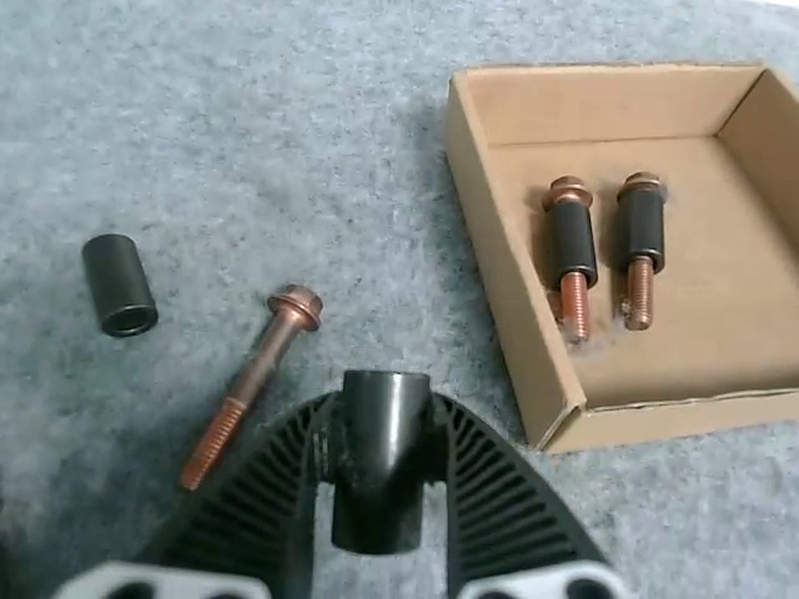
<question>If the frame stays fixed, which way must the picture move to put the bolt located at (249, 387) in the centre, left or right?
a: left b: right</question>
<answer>b</answer>
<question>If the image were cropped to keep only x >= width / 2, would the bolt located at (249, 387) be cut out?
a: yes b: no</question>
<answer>a</answer>
